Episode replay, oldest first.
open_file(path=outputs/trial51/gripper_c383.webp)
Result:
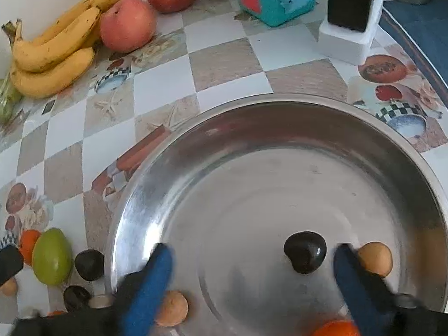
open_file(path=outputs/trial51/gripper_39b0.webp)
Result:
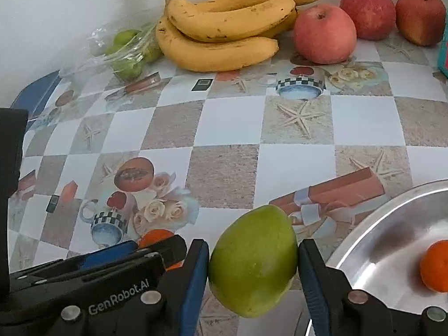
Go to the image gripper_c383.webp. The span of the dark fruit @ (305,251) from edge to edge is 2.5 cm.
